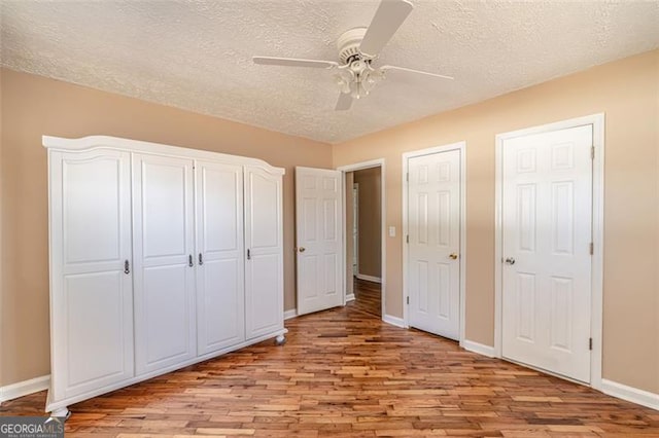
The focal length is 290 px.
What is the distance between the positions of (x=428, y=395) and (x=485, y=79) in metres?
2.52

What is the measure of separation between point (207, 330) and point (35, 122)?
2.15 m

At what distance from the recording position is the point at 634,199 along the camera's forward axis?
207 cm

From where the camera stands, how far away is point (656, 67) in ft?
6.51

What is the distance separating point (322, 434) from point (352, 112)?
280 cm

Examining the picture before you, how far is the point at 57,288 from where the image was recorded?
1.95 metres

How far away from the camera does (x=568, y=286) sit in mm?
2363

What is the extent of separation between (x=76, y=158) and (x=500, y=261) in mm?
3503

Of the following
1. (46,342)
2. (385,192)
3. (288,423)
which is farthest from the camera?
(385,192)

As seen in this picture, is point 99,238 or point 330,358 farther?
point 330,358

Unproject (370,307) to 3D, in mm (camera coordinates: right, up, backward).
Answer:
(601, -1317, -4348)

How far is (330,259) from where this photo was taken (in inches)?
169

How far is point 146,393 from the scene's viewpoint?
224 centimetres

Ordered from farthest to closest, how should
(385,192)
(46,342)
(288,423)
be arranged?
1. (385,192)
2. (46,342)
3. (288,423)

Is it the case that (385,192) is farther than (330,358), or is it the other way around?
(385,192)

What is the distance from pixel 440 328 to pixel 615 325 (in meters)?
1.45

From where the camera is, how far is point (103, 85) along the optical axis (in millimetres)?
2496

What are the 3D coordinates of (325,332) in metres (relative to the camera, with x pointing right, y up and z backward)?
(-0.04, -1.32, -3.41)

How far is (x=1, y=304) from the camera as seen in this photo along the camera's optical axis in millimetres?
2146

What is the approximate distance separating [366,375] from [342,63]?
7.88 feet

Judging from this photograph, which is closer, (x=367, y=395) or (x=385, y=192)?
(x=367, y=395)

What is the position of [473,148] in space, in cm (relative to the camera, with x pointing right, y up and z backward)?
(143, 70, -292)

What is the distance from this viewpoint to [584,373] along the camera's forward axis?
2289 mm
